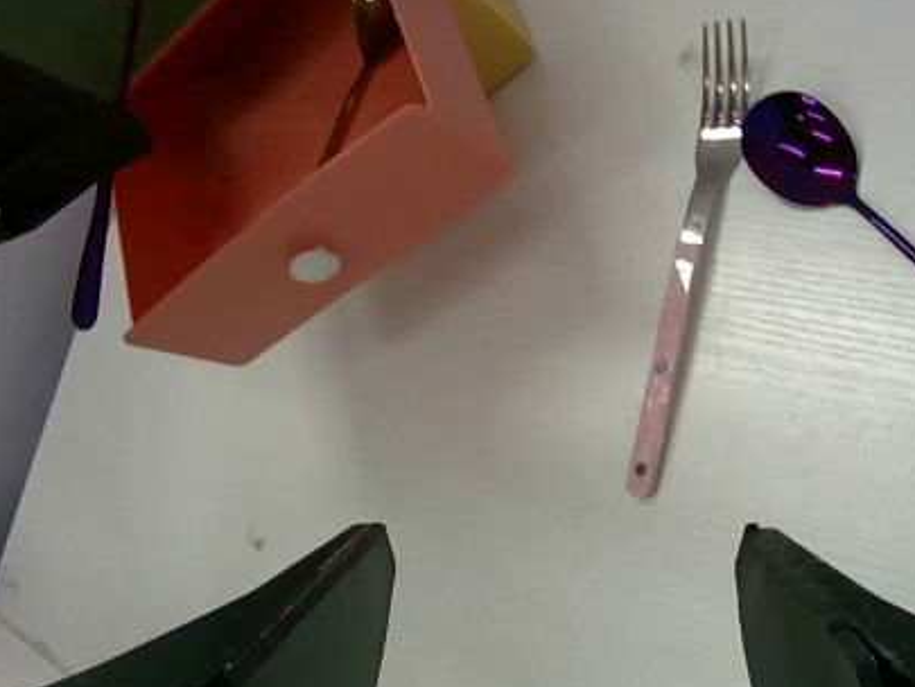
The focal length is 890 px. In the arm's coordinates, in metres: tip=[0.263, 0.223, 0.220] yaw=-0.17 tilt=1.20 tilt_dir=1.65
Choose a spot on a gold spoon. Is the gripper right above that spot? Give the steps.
Gold spoon: pixel (378, 35)
Spot straight below the gripper: (884, 610)
Gap right in the picture ≈ -0.183 m
Gap up in the picture ≈ 0.269 m
Picture right, in the arm's axes = (cos(yaw), sin(yaw)) = (cos(-0.17), sin(-0.17)) = (0.986, -0.169)
Picture up, in the arm's axes = (-sin(yaw), cos(yaw)) = (0.169, 0.986)
Move = gap right × picture right + gap up × picture up = -0.183 × (0.986, -0.169) + 0.269 × (0.169, 0.986) = (-0.135, 0.296) m
Goal = tip + move = (0.263, 0.223) + (-0.135, 0.296) = (0.128, 0.519) m
Length of the move = √((-0.135)² + 0.296²) = 0.325 m
Lined up (within 0.02 m)? 0.325 ≥ 0.02, so no
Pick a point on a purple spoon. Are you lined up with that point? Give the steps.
Purple spoon: pixel (800, 152)
Spot straight below the gripper: (884, 610)
Gap right in the picture ≈ -0.010 m
Gap up in the picture ≈ 0.182 m
Picture right, in the arm's axes = (cos(yaw), sin(yaw)) = (cos(-0.17), sin(-0.17)) = (0.986, -0.169)
Picture up, in the arm's axes = (-sin(yaw), cos(yaw)) = (0.169, 0.986)
Move = gap right × picture right + gap up × picture up = -0.010 × (0.986, -0.169) + 0.182 × (0.169, 0.986) = (0.021, 0.181) m
Goal = tip + move = (0.263, 0.223) + (0.021, 0.181) = (0.284, 0.404) m
Length of the move = √(0.021² + 0.181²) = 0.182 m
Lined up (within 0.02 m)? 0.182 ≥ 0.02, so no
